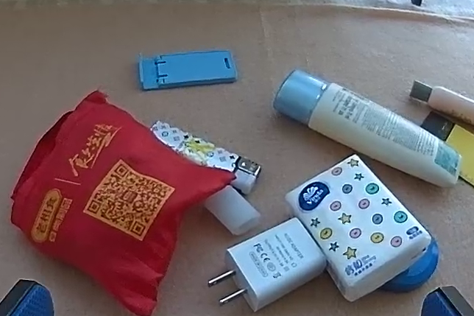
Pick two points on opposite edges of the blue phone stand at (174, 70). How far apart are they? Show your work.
Physical size ≈ 8.0 cm
Endpoints: (137, 74), (235, 65)
Size in the image = √((235 - 137)² + (74 - 65)²) = 98 px
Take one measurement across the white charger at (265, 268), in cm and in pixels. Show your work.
Physical size ≈ 3.7 cm
Endpoints: (248, 238), (282, 297)
Size in the image = √((282 - 248)² + (297 - 238)²) = 68 px
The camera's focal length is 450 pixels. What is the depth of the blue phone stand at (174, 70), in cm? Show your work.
Depth = focal length × physical size / size in the image = 450 × 8.0 / 98 = 36.7 cm
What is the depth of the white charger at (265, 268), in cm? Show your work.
Depth = focal length × physical size / size in the image = 450 × 3.7 / 68 = 24.5 cm
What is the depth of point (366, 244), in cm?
23.2
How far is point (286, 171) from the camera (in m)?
0.307
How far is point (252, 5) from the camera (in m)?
0.430
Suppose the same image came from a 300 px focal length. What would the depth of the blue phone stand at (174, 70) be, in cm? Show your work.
Depth = focal length × physical size / size in the image = 300 × 8.0 / 98 = 24.5 cm
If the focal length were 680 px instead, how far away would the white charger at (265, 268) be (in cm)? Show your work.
Depth = focal length × physical size / size in the image = 680 × 3.7 / 68 = 37.0 cm
